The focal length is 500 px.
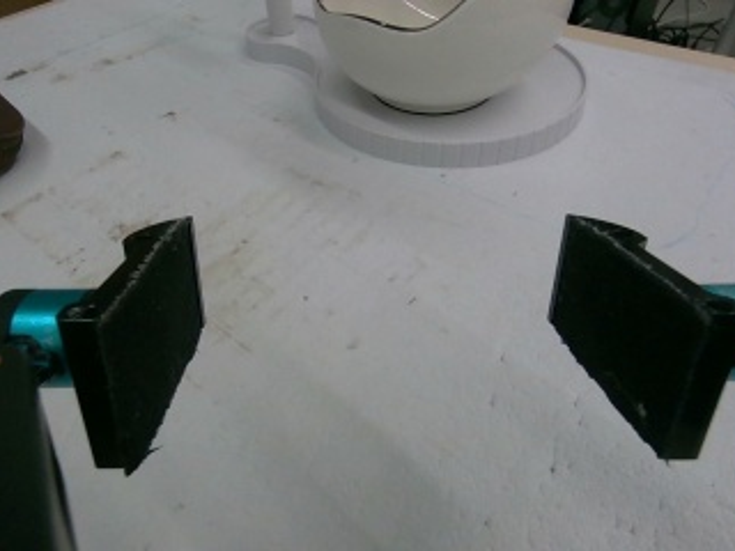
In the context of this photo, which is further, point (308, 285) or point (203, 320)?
point (308, 285)

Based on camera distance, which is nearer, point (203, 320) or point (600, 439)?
point (203, 320)

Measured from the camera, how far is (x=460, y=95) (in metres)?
0.259

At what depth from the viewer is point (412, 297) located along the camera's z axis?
209 millimetres

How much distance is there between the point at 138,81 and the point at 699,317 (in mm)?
390

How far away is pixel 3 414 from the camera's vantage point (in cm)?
5.7

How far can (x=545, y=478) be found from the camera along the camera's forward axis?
0.514 feet

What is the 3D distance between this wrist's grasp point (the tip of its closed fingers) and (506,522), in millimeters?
84

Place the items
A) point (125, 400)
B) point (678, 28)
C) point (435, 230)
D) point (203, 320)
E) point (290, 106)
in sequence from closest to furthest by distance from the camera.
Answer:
point (125, 400)
point (203, 320)
point (435, 230)
point (290, 106)
point (678, 28)

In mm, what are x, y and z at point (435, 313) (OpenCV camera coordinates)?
(27, 15, 202)

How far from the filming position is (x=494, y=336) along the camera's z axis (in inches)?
7.63

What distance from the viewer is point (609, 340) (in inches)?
3.79

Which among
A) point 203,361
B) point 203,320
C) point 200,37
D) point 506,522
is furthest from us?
point 200,37

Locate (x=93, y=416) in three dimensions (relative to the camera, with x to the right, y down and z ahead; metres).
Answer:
(-0.041, 0.021, 0.072)

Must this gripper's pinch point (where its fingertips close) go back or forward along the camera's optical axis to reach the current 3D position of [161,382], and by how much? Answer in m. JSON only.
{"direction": "back", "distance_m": 0.025}

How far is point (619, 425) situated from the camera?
0.168 metres

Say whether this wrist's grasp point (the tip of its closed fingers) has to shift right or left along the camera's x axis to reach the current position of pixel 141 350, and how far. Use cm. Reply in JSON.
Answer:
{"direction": "left", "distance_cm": 3.9}

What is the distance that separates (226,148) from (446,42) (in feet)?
0.455

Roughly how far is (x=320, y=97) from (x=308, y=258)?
0.420 feet

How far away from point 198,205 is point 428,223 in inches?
4.65

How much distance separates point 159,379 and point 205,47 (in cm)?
38.4

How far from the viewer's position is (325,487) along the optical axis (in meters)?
0.155

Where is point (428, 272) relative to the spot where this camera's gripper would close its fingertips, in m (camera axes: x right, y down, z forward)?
(0.024, -0.008, 0.105)

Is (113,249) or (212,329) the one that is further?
(113,249)

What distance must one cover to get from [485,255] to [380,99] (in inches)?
5.07

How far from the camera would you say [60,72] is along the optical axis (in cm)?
37.7

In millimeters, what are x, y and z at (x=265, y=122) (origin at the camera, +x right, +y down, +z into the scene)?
(-65, -96, 311)
